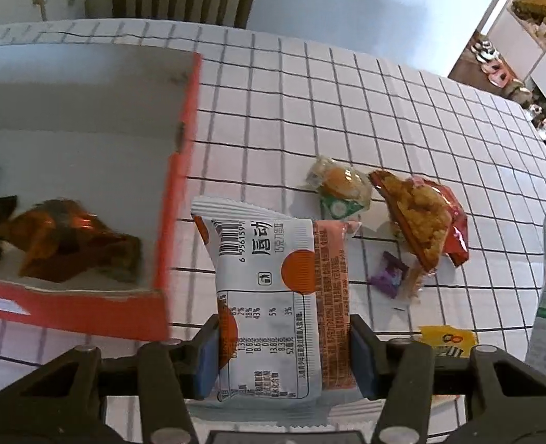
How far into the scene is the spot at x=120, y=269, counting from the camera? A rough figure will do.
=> Its depth is about 27 centimeters.
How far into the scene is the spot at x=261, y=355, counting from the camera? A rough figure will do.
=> Its depth is about 12 centimeters.
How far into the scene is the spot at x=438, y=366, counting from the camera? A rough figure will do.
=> Its depth is about 9 centimeters.
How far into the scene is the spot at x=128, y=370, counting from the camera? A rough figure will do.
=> Its depth is about 9 centimeters.
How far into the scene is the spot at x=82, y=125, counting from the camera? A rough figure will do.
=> Its depth is about 34 centimeters.
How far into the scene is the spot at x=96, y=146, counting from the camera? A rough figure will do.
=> Its depth is about 34 centimeters.
